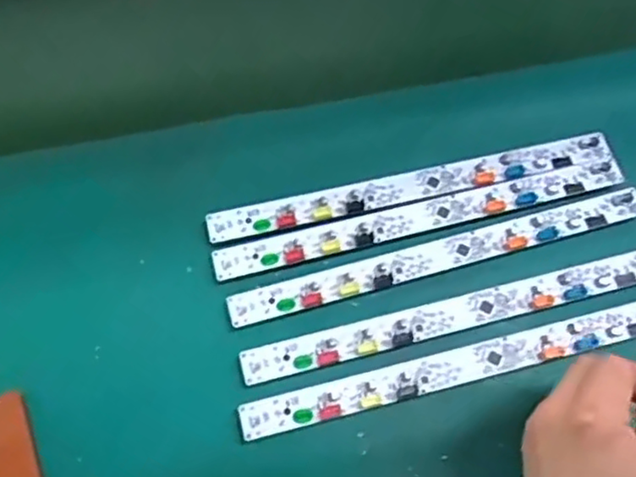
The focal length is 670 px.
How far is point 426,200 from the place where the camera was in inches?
18.28

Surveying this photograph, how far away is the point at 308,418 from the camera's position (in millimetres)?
401

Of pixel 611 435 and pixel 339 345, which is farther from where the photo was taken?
pixel 339 345

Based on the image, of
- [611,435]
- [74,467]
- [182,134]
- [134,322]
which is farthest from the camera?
[182,134]

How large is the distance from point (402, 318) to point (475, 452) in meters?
0.091

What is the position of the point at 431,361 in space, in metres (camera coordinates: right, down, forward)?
(0.070, 0.076, 0.413)

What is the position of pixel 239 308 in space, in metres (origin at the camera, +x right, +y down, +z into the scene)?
(-0.050, 0.045, 0.432)

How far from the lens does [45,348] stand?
0.437m

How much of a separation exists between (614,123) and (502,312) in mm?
186

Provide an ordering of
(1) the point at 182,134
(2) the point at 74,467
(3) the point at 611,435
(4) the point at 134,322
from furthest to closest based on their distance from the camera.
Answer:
(1) the point at 182,134, (4) the point at 134,322, (2) the point at 74,467, (3) the point at 611,435

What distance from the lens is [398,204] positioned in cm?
46.5

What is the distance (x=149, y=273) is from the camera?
1.489ft

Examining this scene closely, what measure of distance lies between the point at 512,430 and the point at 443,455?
45 mm

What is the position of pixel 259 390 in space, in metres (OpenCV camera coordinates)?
(-0.036, 0.093, 0.410)

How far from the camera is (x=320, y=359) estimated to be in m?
0.416

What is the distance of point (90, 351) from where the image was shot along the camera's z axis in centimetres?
43.3

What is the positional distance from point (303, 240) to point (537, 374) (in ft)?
0.559

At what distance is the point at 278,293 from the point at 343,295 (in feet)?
0.138

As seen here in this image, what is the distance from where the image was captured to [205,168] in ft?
1.687

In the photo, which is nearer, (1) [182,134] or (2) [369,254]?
(2) [369,254]

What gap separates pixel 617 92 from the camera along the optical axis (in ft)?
1.630

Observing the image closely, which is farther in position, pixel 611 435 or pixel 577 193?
pixel 577 193

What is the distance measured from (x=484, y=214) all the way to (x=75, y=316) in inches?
11.11
